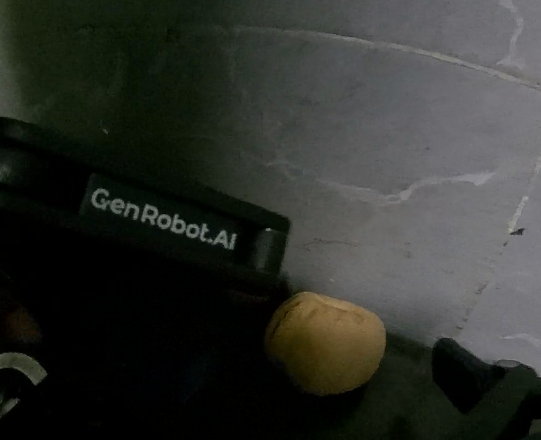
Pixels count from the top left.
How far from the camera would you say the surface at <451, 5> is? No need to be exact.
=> 13cm
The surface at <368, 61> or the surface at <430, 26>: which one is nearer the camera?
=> The surface at <430, 26>
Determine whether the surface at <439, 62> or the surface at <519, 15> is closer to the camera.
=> The surface at <519, 15>
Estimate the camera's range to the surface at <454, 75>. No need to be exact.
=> 14cm
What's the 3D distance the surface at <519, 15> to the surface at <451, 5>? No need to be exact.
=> 3cm
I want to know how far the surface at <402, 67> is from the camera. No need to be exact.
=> 15cm
